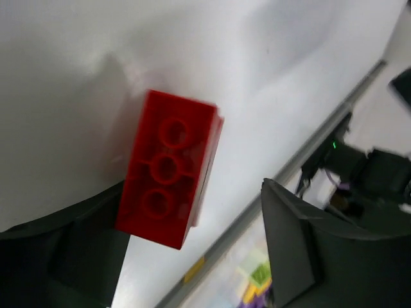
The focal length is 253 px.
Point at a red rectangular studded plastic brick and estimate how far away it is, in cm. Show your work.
Position in the image: (170, 169)
Endpoints: (149, 240), (187, 99)
Apparent size = sqrt((187 - 149)^2 + (240 - 99)^2) = 146 px
Real size ≈ 6.3 cm
Distance = focal length * real size / apparent size = 253 * 6.3 / 146 = 10.9 cm
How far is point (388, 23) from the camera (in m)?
0.41
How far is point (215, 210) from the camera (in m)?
0.25
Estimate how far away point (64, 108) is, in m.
0.10
